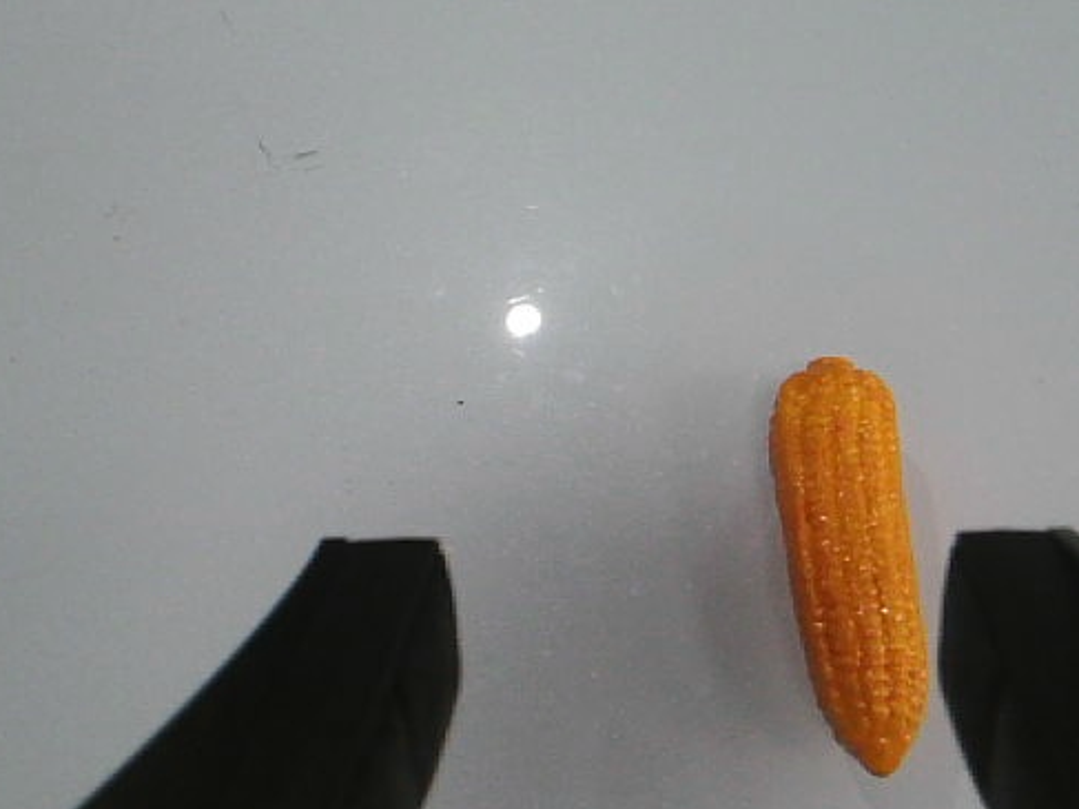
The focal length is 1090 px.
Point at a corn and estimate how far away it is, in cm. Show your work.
Position in the image: (836, 448)
Edges: (823, 360), (876, 773)
Size in pixels = √((876 - 823)² + (773 - 360)²) = 416 px
Actual size ≈ 13.7 cm
Depth = focal length × actual size / size in pixels = 1090 × 13.7 / 416 = 35.9 cm
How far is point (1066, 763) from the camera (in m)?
0.084
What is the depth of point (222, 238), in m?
0.503
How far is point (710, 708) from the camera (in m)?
0.380
